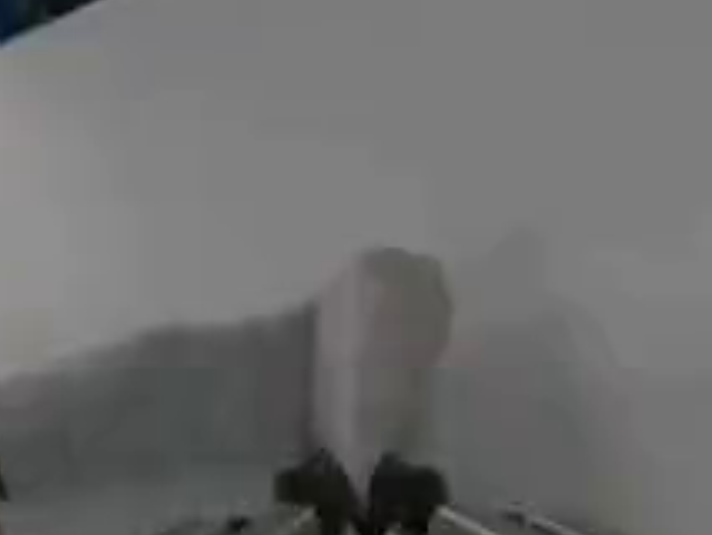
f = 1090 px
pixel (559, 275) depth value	9.4 in
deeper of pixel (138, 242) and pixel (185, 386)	pixel (138, 242)
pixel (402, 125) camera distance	11.7 in
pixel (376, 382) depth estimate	9.3 in
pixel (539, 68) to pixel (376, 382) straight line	4.0 in
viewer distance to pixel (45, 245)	13.4 in
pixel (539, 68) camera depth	11.3 in
